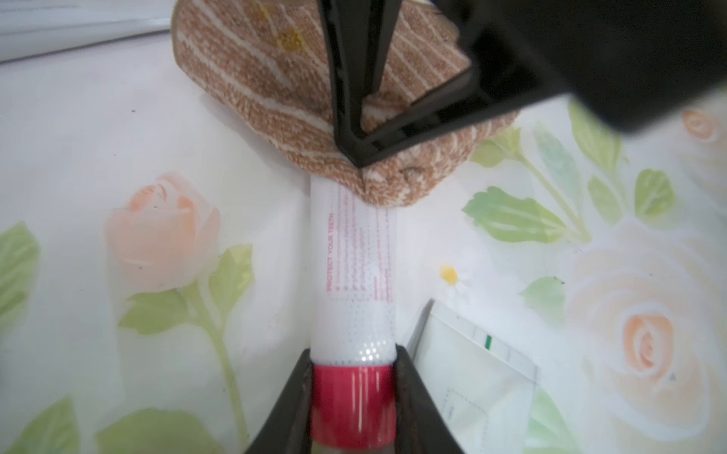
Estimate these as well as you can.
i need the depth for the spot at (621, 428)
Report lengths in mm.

That's 104 millimeters.

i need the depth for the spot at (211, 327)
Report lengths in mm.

That's 98 millimeters.

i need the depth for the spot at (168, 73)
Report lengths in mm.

That's 131 millimeters.

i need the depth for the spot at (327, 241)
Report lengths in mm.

That's 95 millimeters.

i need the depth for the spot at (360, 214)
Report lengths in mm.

That's 98 millimeters.

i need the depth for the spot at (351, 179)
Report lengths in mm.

That's 98 millimeters.

